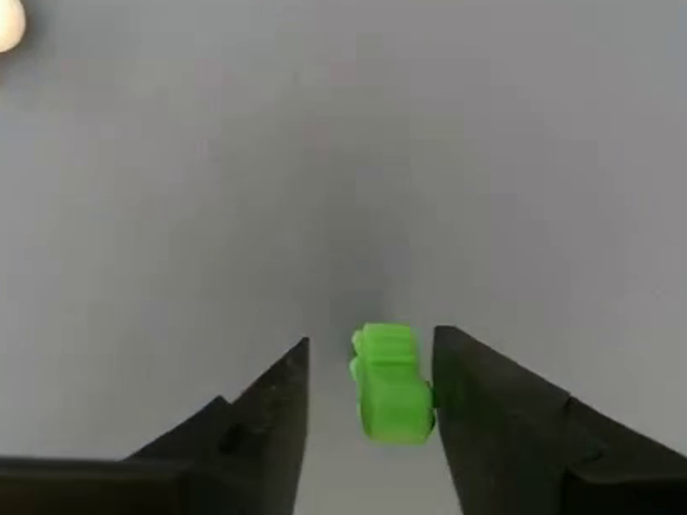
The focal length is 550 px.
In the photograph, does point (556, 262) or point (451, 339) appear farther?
point (556, 262)

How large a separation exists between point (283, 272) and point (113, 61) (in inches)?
2.19

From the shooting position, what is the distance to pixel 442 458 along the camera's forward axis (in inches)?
5.04

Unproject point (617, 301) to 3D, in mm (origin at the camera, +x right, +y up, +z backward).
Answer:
(60, -10, -123)

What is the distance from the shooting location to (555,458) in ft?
0.204

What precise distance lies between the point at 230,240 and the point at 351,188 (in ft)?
0.092

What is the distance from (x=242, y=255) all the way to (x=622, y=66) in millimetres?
88

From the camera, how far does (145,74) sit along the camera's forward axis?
10.8 cm

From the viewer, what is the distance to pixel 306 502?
128mm

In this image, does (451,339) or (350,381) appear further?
(350,381)

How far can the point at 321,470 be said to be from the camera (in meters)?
0.127

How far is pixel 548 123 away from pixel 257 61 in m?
0.061

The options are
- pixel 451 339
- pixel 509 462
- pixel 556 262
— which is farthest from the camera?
pixel 556 262

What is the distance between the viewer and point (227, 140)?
11.1 cm

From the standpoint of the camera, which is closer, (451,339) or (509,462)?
(509,462)

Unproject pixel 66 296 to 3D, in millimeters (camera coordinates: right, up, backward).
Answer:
(-61, -8, -115)

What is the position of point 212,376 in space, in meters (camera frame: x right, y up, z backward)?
(-0.030, -0.027, -0.120)

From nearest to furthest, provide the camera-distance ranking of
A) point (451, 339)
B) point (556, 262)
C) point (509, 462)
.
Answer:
point (509, 462)
point (451, 339)
point (556, 262)

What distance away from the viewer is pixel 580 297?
12.3cm

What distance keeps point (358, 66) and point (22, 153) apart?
0.072 metres

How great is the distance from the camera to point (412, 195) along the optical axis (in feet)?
0.381

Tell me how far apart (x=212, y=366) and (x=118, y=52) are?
0.069m

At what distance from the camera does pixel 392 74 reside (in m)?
0.111
